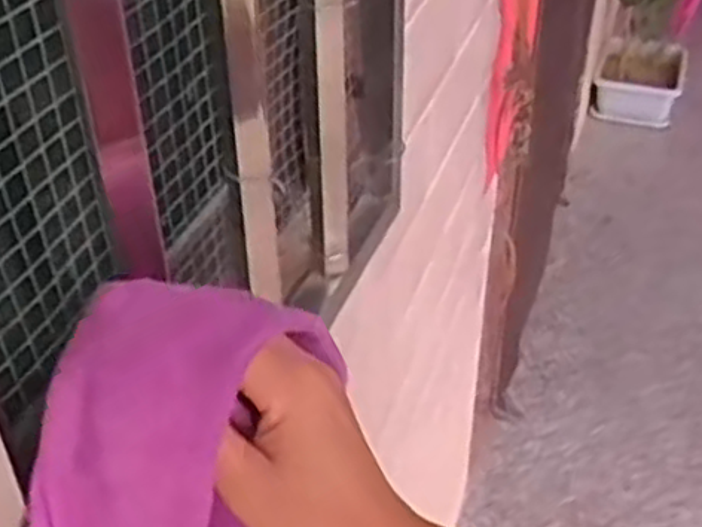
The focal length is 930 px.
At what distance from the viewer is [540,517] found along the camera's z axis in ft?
5.757

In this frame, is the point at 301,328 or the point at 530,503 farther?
the point at 530,503

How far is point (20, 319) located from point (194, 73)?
158mm

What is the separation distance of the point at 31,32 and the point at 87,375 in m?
0.122

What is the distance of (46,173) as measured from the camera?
36.2 centimetres

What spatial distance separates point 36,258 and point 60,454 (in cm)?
7.6

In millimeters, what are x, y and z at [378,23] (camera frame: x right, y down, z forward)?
(21, -173, 684)

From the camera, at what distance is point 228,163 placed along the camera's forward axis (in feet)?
1.629

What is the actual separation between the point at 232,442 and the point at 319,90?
0.942 ft

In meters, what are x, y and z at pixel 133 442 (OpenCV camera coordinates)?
(-0.076, 0.063, 0.330)

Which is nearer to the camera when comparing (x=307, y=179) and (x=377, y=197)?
(x=307, y=179)

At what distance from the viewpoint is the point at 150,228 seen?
0.390 m

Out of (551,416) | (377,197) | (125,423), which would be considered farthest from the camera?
(551,416)

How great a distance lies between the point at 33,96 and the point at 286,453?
0.158 m

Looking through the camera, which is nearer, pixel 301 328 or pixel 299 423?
pixel 299 423

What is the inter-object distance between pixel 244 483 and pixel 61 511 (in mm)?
67

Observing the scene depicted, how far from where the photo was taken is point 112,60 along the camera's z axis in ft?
1.153

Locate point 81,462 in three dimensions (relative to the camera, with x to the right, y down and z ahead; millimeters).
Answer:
(-98, 73, 343)

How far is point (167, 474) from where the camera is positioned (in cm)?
33.2

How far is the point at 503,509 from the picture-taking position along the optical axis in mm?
1719

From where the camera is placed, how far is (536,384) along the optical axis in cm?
203.3

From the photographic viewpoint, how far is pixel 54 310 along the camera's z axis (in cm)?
38.0

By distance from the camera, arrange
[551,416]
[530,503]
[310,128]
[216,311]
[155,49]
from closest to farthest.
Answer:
[216,311], [155,49], [310,128], [530,503], [551,416]
